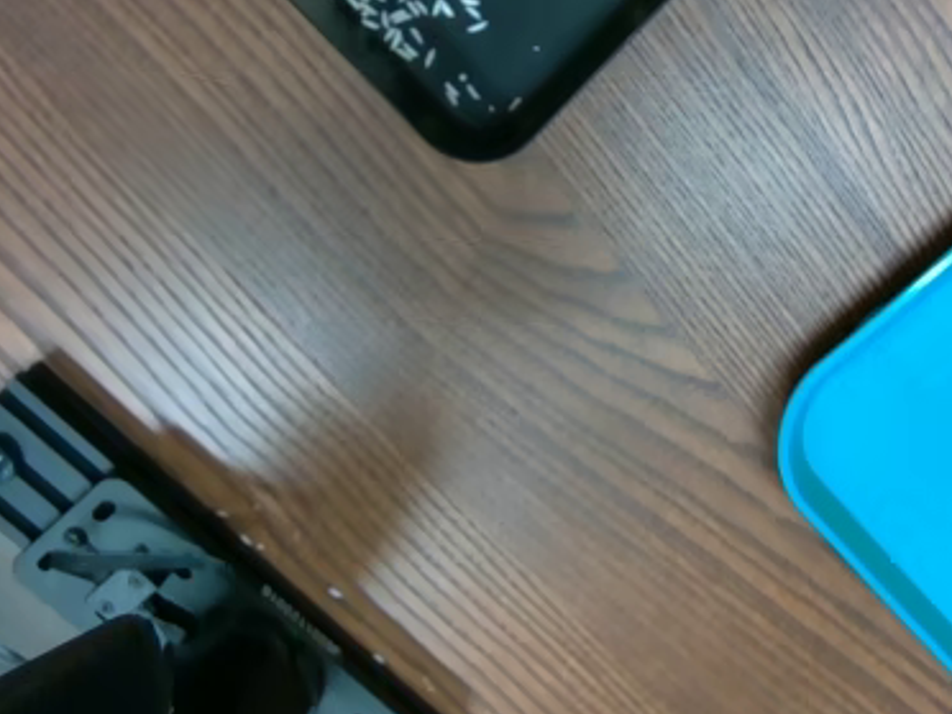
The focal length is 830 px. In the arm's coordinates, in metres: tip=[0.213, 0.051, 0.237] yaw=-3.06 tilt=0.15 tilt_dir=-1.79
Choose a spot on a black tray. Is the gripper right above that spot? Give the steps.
Black tray: pixel (559, 19)
Spot straight below the gripper: (538, 259)
Error right in the image ≈ 0.006 m
Error up in the image ≈ 0.089 m
Image right, in the arm's axes = (cos(yaw), sin(yaw)) = (cos(-3.06), sin(-3.06)) = (-0.997, -0.082)
Image up, in the arm's axes = (-sin(yaw), cos(yaw)) = (0.082, -0.997)
Move = error right × image right + error up × image up = 0.006 × (-0.997, -0.082) + 0.089 × (0.082, -0.997) = (0.001, -0.089) m
Goal = tip + move = (0.213, 0.051) + (0.001, -0.089) = (0.214, -0.038) m
Distance to move = √(0.001² + (-0.089)²) = 0.089 m
Lined up (within 0.02 m)? 0.089 ≥ 0.02, so no
